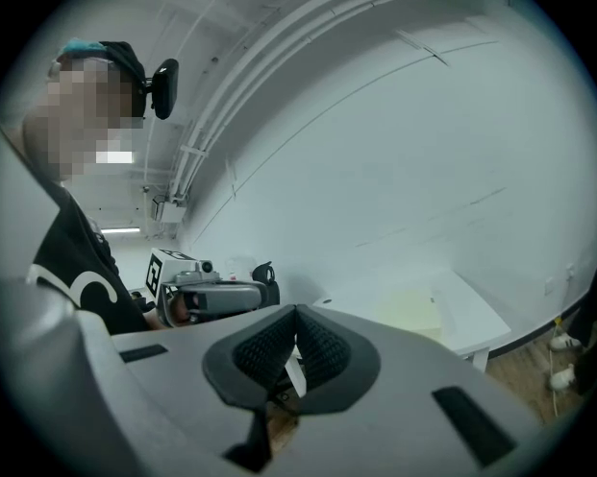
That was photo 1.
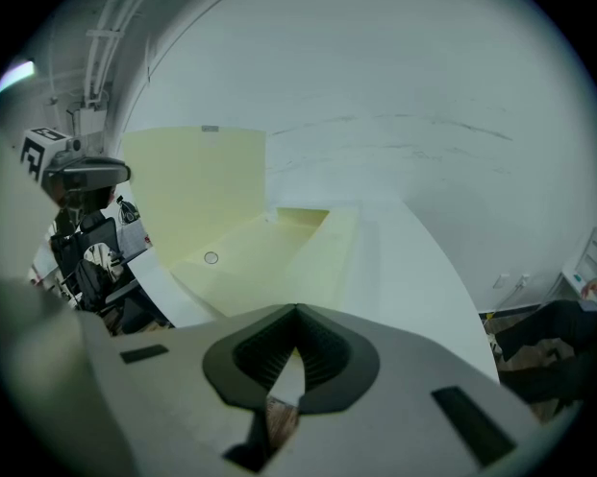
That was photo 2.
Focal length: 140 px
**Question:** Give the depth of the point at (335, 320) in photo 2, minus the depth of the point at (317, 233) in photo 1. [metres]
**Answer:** -1.01

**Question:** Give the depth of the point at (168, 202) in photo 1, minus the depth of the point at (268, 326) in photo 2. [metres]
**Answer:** 2.31

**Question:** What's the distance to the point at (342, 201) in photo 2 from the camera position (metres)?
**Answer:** 0.57

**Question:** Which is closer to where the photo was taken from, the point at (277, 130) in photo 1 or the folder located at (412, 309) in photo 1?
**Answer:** folder located at (412, 309) in photo 1

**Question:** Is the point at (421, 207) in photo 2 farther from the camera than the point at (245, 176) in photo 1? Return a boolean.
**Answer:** false

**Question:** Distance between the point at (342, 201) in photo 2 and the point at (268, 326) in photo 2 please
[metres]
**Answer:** 0.57

